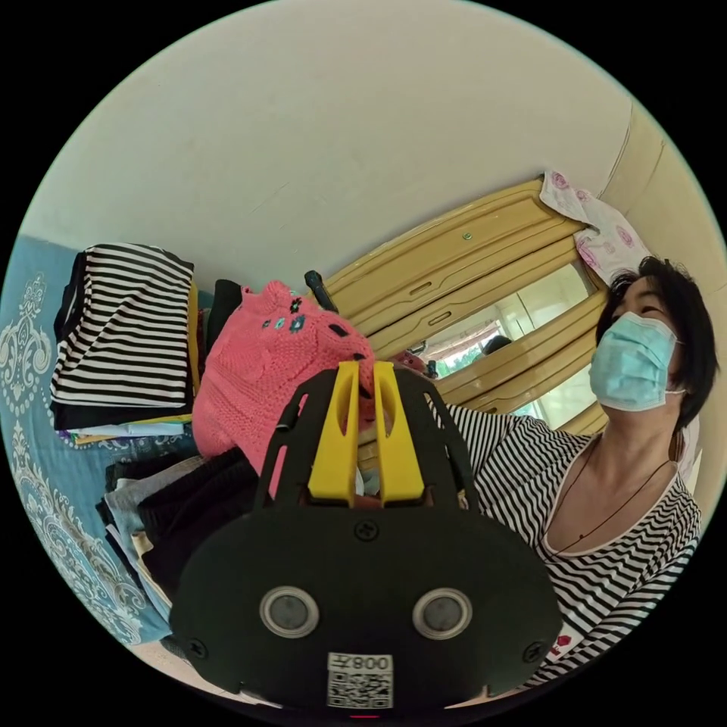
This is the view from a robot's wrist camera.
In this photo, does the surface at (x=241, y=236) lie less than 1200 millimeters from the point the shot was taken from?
Yes.
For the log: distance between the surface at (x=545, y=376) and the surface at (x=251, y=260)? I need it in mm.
~1186 millimeters
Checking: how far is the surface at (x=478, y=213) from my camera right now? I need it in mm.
Roughly 667 millimeters.
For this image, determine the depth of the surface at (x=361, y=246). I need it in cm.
It's 83.1 centimeters away.
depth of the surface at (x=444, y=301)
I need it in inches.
Maybe 28.3 inches.
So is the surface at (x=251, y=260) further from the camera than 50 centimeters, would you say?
Yes.
